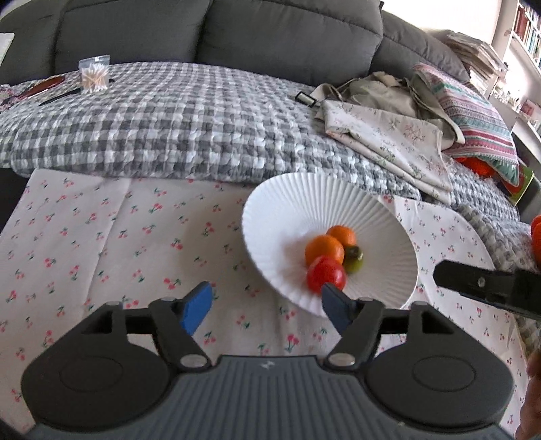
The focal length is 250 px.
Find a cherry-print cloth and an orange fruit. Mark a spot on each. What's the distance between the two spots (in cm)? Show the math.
Cherry-print cloth: at (83, 242), depth ≈ 23.1 cm
Orange fruit: at (324, 245), depth ≈ 24.8 cm
Offset across the image ≈ 26.5 cm
Depth offset = 24.8 − 23.1 = 1.7 cm
Straight-line distance = √(offset across the image² + depth offset²) = √(26.5² + 1.7²) = 26.6 cm
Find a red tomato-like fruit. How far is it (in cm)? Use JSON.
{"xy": [324, 271], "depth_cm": 21.6}
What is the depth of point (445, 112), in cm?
50.3
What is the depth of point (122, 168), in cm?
30.0
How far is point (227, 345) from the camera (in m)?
0.20
